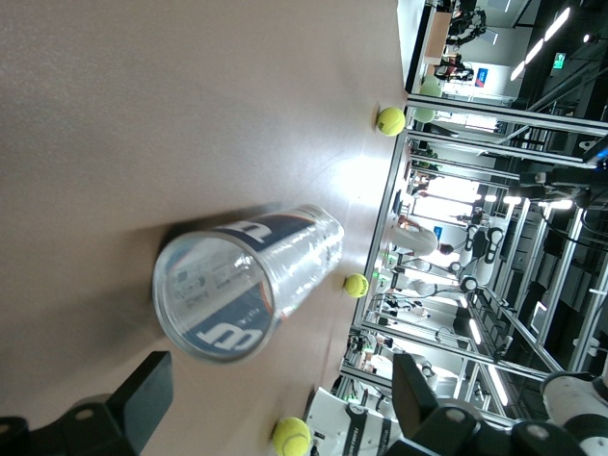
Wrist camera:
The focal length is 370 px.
Need the closer of the surface at (302, 259) and the surface at (129, 215) to the camera. Use a full sentence. Checking the surface at (302, 259) against the surface at (129, 215), the one with less depth is the surface at (129, 215).
Need the closer of the surface at (370, 412) and the surface at (214, 279) to the camera. Use a full sentence. Checking the surface at (370, 412) against the surface at (214, 279), the one with less depth is the surface at (214, 279).
Need the closer of the surface at (105, 443) and the surface at (169, 224) to the camera. Use a full sentence. Checking the surface at (105, 443) against the surface at (169, 224), the one with less depth is the surface at (105, 443).
